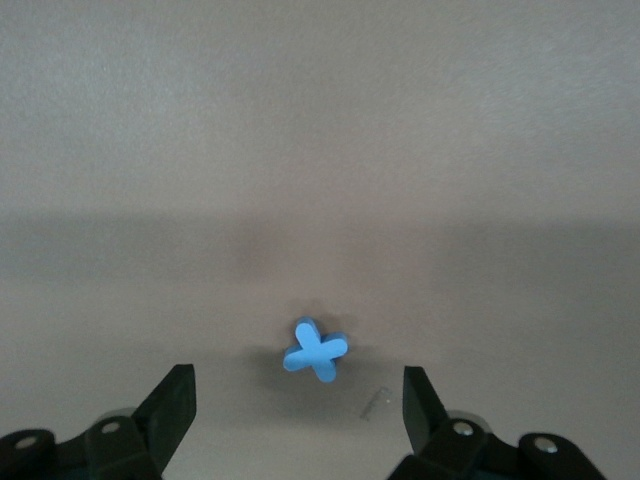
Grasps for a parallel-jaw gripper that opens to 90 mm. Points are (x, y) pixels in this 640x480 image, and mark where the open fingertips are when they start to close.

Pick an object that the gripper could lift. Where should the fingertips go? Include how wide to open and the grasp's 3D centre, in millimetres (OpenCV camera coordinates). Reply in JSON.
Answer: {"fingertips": [[269, 329], [363, 366]], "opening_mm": 46, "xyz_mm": [-3, 47, 177]}

